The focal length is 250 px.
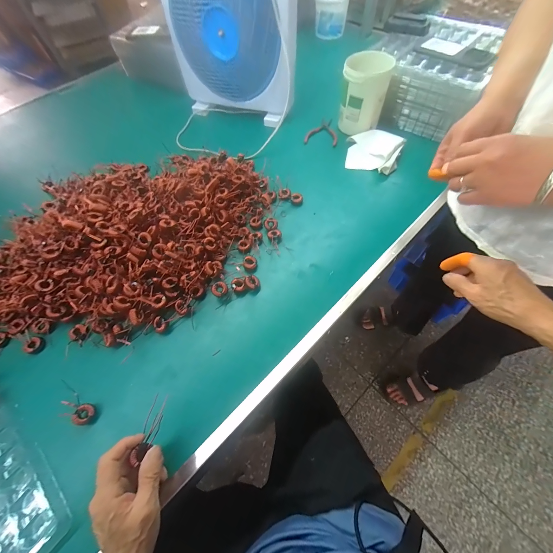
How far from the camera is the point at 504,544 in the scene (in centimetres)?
77.0

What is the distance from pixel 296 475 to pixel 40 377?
1.428 ft

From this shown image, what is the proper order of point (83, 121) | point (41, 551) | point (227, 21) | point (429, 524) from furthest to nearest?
1. point (83, 121)
2. point (429, 524)
3. point (227, 21)
4. point (41, 551)

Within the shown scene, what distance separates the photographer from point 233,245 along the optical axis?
503 mm

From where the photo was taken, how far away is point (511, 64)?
34.9cm

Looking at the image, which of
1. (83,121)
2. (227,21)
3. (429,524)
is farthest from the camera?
(83,121)

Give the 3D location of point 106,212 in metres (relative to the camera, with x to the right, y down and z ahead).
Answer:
(-0.303, -0.115, 0.447)

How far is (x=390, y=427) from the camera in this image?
934 mm

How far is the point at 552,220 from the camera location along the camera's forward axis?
1.006ft

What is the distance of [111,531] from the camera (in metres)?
0.248

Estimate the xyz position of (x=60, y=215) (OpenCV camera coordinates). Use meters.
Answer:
(-0.376, -0.107, 0.435)

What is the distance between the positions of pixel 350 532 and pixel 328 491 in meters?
0.053

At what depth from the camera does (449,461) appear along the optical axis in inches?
34.45

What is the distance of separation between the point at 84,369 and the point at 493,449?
1.266 meters

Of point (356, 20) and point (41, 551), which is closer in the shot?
point (41, 551)

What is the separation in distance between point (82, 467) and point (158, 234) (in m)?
0.352

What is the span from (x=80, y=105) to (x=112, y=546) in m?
1.246

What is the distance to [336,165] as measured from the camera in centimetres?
60.0

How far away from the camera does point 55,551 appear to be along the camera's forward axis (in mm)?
294

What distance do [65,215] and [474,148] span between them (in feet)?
2.064

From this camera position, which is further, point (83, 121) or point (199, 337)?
point (83, 121)

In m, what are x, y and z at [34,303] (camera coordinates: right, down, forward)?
(-0.397, 0.044, 0.410)

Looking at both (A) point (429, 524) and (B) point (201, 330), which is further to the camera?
(A) point (429, 524)
